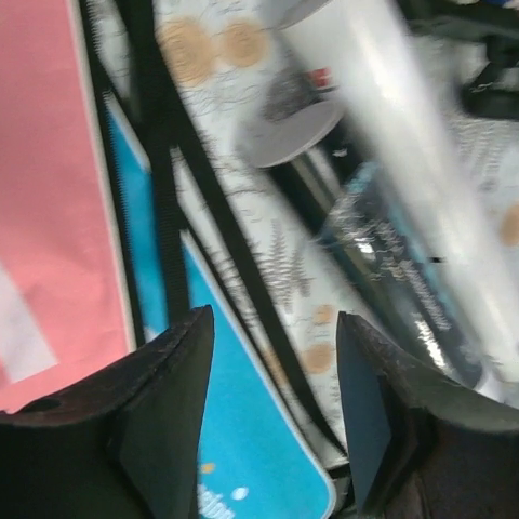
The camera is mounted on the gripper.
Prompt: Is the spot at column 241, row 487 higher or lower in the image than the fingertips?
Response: lower

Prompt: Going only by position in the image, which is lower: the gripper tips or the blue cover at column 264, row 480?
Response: the blue cover at column 264, row 480

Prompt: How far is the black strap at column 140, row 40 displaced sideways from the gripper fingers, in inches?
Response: 3.2 inches left

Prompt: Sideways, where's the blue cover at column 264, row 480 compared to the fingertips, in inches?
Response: 0.4 inches left

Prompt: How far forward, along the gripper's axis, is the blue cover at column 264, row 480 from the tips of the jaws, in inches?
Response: 0.8 inches

